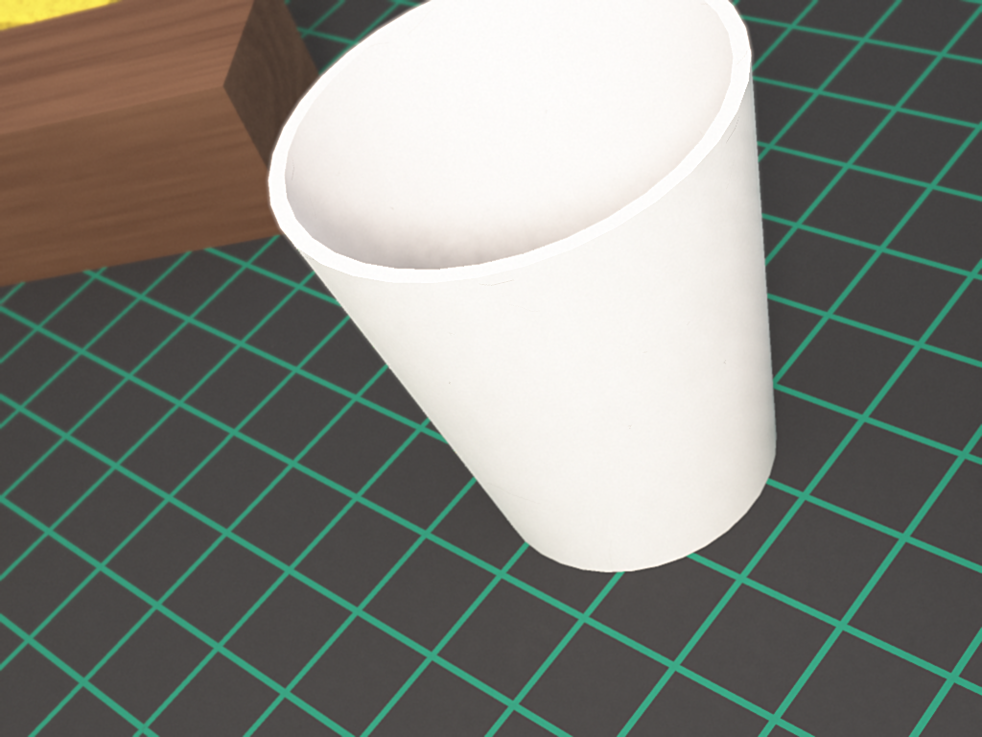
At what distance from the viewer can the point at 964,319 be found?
0.33 metres

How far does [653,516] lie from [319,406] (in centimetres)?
11.0

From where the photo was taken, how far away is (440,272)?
23.9 cm

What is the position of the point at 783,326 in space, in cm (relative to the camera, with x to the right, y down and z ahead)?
(6.6, -0.9, 34.4)

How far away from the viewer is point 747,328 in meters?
0.28

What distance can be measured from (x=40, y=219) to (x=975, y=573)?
0.913 feet

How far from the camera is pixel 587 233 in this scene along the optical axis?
0.23 m

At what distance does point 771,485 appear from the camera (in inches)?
12.35

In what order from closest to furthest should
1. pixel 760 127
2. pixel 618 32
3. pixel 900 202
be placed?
pixel 618 32 → pixel 900 202 → pixel 760 127

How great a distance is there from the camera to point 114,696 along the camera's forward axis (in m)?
0.33

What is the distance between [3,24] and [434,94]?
255 millimetres

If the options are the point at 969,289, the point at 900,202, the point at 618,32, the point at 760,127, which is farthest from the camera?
the point at 760,127

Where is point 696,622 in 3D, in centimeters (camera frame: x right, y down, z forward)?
(4.0, 5.0, 29.6)

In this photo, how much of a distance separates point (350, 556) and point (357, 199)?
0.280 ft

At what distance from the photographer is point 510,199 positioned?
0.32 meters

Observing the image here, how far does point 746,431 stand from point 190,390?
0.533 feet

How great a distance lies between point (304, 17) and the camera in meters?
0.51

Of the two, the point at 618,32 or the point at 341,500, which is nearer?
the point at 618,32

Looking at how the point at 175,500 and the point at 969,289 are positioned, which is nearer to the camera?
the point at 969,289

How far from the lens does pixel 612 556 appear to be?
1.003ft

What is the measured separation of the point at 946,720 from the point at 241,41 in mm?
253

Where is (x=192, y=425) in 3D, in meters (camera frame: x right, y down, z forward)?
(-0.076, 0.014, 0.385)
